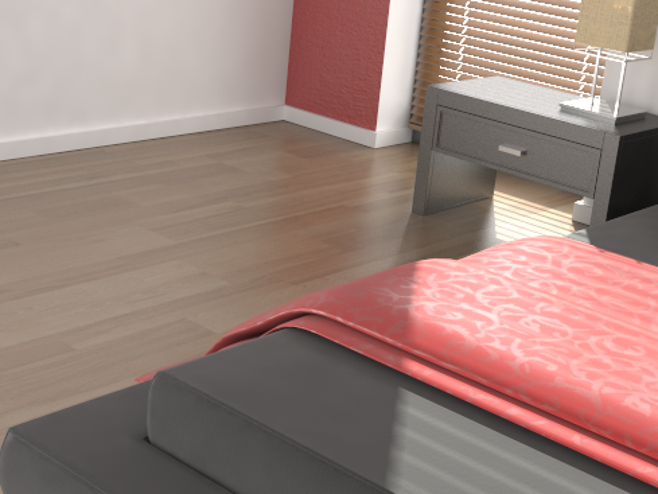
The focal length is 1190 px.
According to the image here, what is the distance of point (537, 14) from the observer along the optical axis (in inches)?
169

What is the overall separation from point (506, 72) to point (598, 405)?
2.74 m

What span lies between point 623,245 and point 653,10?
3.45 feet

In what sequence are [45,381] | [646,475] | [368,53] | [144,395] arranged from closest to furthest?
[646,475] < [144,395] < [45,381] < [368,53]

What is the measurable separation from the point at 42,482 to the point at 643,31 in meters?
2.32

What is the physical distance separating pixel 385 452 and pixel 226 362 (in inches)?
14.1

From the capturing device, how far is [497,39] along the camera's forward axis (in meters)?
4.40

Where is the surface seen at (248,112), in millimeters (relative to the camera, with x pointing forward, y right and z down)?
(4783, -322, -539)

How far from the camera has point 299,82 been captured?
16.0 ft

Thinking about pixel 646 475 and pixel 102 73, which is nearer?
pixel 646 475

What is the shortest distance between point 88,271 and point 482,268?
3.95 feet

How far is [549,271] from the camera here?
244 centimetres

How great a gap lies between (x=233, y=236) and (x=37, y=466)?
65.5 inches

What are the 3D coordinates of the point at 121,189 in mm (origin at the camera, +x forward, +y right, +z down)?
(3833, -657, -185)

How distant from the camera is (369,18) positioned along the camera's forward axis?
4.57 meters

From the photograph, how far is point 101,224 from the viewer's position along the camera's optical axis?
349 centimetres

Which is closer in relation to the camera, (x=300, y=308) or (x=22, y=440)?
(x=22, y=440)

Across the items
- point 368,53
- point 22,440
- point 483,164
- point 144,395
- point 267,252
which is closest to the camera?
point 22,440

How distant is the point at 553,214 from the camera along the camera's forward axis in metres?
4.02

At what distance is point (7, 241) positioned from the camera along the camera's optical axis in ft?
10.8

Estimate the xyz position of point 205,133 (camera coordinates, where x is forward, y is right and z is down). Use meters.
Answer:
(4.61, -0.47, -0.44)

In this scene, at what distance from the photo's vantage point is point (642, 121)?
3546 millimetres

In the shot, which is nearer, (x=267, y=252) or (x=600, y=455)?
(x=600, y=455)
